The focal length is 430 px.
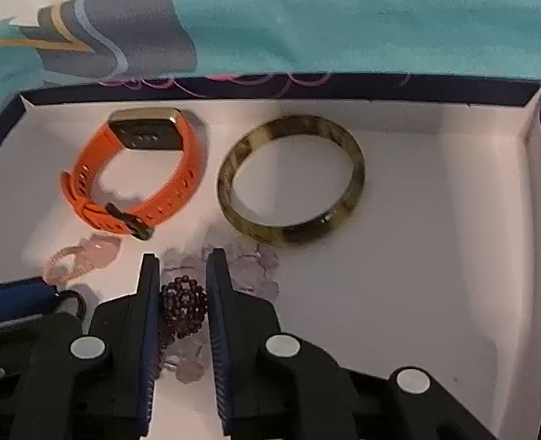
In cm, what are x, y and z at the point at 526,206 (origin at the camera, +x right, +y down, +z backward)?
(10.0, -0.1, -14.3)

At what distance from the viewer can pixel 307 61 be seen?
0.782 ft

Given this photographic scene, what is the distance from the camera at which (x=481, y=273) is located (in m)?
0.137

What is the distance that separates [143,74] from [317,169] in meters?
0.185

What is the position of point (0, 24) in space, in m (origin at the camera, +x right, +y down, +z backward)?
(-0.247, -0.180, -0.308)

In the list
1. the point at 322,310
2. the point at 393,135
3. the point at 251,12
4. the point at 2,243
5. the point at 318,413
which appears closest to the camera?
the point at 318,413

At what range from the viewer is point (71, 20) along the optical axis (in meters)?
0.272

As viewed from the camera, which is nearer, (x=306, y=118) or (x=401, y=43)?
(x=306, y=118)

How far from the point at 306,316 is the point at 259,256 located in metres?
0.028

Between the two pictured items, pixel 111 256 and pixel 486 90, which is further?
pixel 111 256

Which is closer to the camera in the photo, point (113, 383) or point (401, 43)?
point (113, 383)

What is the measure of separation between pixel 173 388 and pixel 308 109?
0.126 metres

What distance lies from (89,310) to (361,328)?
0.360 feet

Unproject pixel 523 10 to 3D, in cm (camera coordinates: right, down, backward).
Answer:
(13.3, -9.5, -16.8)

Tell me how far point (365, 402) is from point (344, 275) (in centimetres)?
7.5

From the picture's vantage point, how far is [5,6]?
0.302 m

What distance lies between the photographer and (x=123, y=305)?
0.093 metres

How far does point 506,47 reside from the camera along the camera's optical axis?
18.6 cm

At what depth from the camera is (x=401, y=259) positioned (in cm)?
14.8

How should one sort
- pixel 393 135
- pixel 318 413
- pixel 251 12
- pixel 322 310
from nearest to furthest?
pixel 318 413 < pixel 322 310 < pixel 393 135 < pixel 251 12

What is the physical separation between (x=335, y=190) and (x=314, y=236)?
0.90 inches

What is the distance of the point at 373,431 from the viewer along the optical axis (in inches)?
2.99

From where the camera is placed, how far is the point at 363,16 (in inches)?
8.08
